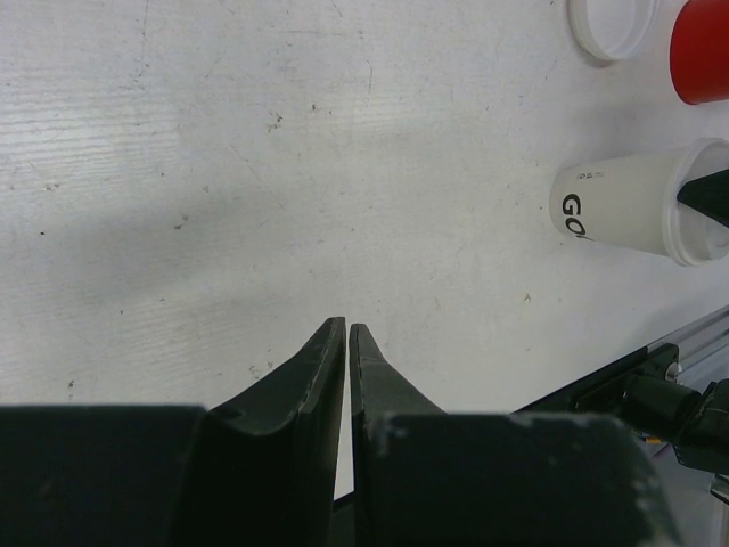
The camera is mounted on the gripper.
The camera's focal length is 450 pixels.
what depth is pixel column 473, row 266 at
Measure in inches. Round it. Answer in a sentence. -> Looking through the camera, pixel column 473, row 266 is about 14 in away.
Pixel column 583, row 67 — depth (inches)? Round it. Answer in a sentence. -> From the viewpoint of this photo, pixel column 583, row 67 is 15 in away.
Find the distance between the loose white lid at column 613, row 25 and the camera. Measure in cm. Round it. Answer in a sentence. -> Measured from the camera, the loose white lid at column 613, row 25 is 38 cm away.
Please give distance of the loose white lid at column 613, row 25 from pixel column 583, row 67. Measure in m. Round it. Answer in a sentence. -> Between the loose white lid at column 613, row 25 and pixel column 583, row 67, the distance is 0.04 m.
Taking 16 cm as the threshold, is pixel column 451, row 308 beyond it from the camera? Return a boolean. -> true
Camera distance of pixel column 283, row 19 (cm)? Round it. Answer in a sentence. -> Pixel column 283, row 19 appears at a camera distance of 25 cm.
